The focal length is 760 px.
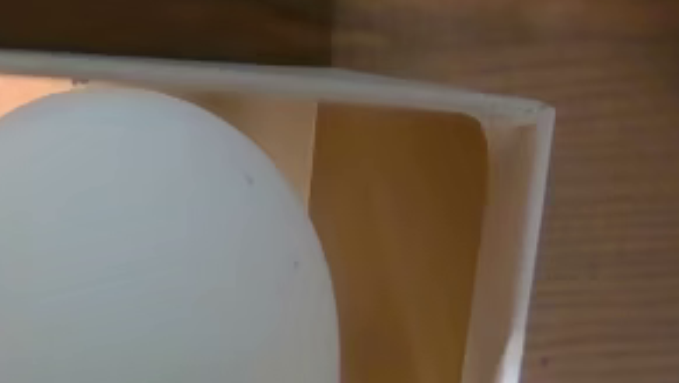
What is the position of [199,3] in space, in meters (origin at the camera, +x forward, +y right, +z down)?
(0.188, -0.036, -0.048)

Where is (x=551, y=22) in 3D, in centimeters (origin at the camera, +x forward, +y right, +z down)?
(21.7, 5.5, -4.5)

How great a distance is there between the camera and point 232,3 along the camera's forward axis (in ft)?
0.626

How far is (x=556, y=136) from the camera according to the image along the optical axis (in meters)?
0.224

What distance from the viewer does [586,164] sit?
22.8cm

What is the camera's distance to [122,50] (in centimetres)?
18.5

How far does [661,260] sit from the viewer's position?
241 millimetres

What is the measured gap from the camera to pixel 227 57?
0.633 feet

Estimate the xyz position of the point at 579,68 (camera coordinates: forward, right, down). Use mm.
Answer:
(222, 63, -33)

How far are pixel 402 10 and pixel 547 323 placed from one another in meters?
0.099

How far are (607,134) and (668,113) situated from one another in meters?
0.018

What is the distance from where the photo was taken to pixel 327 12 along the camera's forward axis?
199mm

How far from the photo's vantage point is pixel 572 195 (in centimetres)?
22.9

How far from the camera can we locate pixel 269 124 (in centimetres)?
19.9
